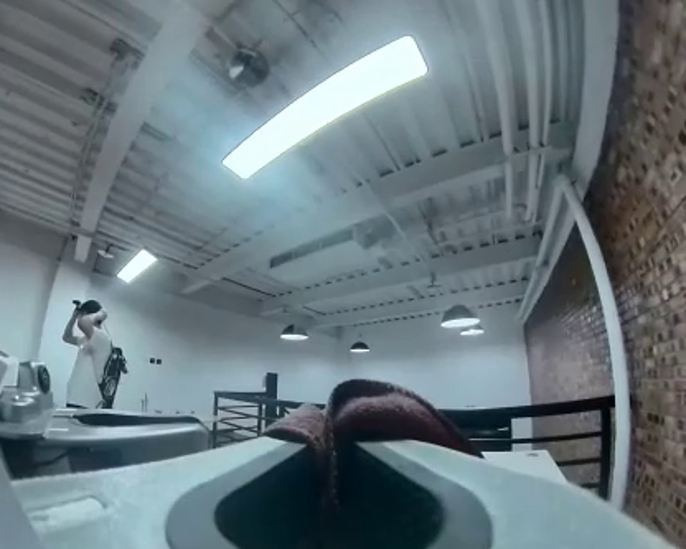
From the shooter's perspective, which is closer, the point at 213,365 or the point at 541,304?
the point at 541,304

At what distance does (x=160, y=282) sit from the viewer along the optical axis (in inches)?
152.87

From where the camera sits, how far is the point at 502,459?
3.146 ft

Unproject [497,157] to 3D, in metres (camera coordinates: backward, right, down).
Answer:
(-1.714, 1.190, -0.933)

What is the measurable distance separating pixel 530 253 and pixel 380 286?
7.513ft

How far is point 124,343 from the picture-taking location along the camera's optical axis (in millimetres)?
3108

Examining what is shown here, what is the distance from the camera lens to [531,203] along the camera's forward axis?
187.5 cm

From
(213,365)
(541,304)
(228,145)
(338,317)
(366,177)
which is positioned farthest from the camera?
(338,317)

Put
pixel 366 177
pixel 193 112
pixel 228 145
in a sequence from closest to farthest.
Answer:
1. pixel 193 112
2. pixel 228 145
3. pixel 366 177

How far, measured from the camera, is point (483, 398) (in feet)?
16.702

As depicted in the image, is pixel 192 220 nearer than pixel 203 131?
No

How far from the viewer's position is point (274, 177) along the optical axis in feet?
7.482

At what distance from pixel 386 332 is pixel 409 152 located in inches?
213.00

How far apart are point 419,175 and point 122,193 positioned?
3.055 m

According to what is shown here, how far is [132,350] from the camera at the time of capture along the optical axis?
3.194 meters

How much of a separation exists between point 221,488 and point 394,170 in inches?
97.13

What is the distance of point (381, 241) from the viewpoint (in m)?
2.900

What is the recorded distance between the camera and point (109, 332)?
295.6 cm

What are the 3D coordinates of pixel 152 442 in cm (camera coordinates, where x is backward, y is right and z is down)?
(-10.2, -11.1, 9.5)

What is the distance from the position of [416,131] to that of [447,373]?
5.665m

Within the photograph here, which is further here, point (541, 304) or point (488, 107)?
point (541, 304)

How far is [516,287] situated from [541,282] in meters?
1.550

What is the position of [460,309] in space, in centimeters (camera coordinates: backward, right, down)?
(-299.3, 150.5, 41.8)
